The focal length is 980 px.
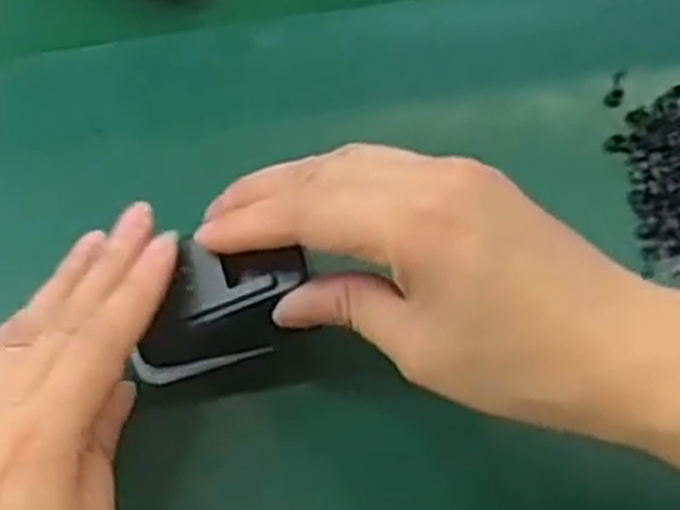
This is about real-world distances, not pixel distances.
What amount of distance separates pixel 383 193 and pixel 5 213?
178 millimetres

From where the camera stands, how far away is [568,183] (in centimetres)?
41.1

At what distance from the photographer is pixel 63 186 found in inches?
15.46

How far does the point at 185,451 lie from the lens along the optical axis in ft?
1.115

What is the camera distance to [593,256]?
0.963 ft

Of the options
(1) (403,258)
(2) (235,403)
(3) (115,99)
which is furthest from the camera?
(3) (115,99)

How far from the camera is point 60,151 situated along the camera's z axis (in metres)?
0.396

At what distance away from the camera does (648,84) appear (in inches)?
16.70

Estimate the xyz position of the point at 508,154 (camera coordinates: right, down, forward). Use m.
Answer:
(0.067, -0.041, 0.415)

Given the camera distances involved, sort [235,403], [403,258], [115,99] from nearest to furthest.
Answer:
[403,258] → [235,403] → [115,99]

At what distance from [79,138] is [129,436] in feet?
0.450

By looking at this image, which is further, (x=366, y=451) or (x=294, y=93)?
(x=294, y=93)

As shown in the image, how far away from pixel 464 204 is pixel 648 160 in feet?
0.533

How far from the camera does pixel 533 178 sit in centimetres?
41.3

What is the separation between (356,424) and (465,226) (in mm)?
113

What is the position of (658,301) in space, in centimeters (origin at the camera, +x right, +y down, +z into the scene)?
(8.6, 1.3, 28.3)

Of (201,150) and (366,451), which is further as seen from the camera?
(201,150)

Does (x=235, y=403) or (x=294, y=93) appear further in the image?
(x=294, y=93)

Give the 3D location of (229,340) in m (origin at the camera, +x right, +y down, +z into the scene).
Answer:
(-0.040, 0.031, 0.347)

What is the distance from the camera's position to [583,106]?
1.384 feet

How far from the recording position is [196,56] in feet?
1.377

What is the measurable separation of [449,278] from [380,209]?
2.7cm
